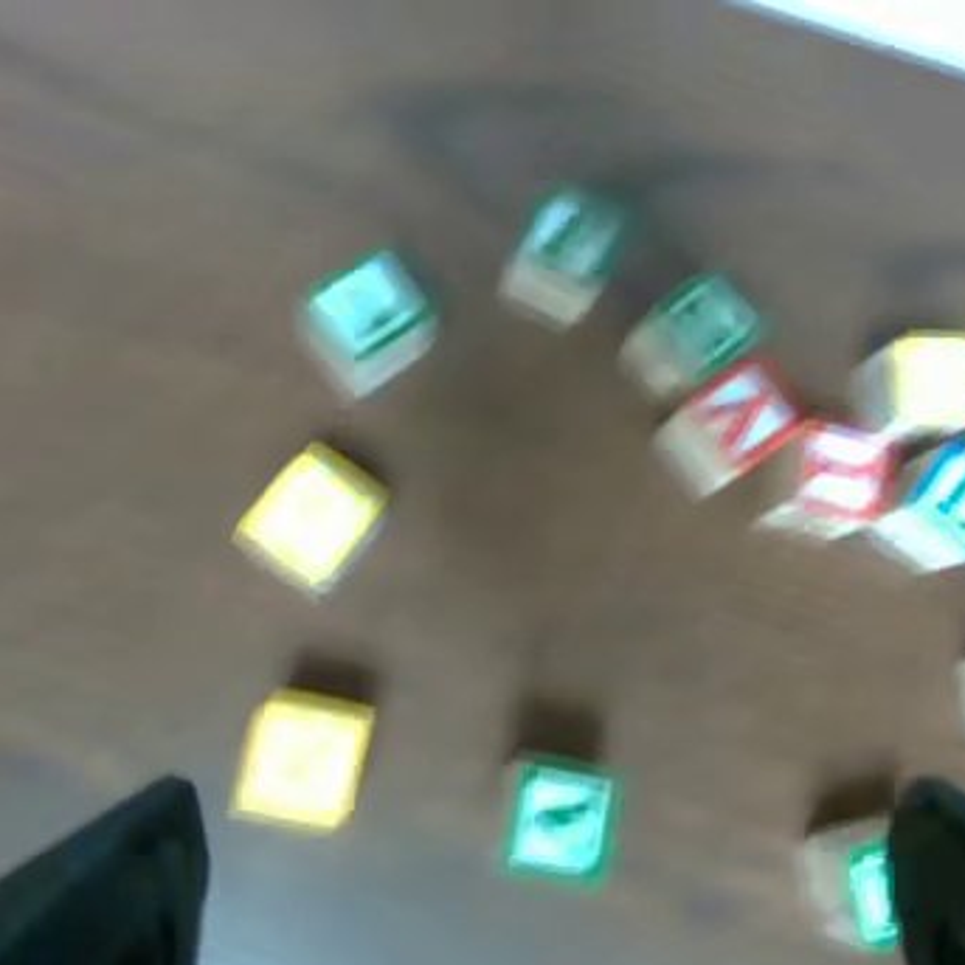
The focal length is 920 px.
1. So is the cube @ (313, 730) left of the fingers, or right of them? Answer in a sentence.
The cube @ (313, 730) lies to the gripper's left.
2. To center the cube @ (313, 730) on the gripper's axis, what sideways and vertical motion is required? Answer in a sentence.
The sideways and vertical offset from the gripper's axis to the cube @ (313, 730) is 2.5 inches to the left and 3.9 inches down.
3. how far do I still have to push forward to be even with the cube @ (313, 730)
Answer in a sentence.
The approach depth from the fingertips to the cube @ (313, 730) is about 5.3 inches.
